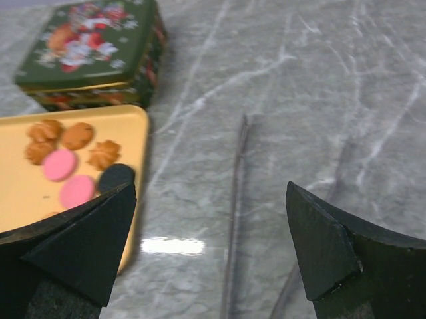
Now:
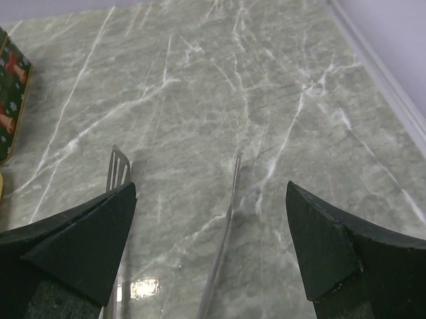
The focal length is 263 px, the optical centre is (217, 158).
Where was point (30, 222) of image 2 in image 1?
[167, 157]
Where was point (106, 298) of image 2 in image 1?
on the gripper
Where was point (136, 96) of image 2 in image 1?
[255, 67]
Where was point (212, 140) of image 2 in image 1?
[322, 116]
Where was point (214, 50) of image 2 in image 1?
[331, 33]
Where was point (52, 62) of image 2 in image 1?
[182, 30]
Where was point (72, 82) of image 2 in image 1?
[199, 49]
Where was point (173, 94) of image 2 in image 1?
[288, 70]
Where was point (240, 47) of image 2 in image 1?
[358, 32]
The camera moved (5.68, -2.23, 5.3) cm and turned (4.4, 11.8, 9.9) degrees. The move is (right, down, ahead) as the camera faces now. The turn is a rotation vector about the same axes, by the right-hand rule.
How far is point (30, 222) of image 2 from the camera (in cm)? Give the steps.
In image 1: (167, 157)
Lens distortion: small
With the camera's turn undone = (167, 157) rotated by (-4.4, -11.8, -9.9) degrees = (110, 192)
Disparity in x = 110 - 30 = 80 px
Pixels from centre = 110 - 217 = -107 px
Depth = (focal length * move right - pixels from centre * move ahead) / disparity = (263 * 5.68 - (-107) * 5.3) / 80 = (1493.84 - (-567.1)) / 80 = 2060.94 / 80 = 25.8 cm
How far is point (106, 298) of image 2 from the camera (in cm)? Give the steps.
In image 1: it moves with the camera, so can't triangulate
Depth ≈ 11.3 cm
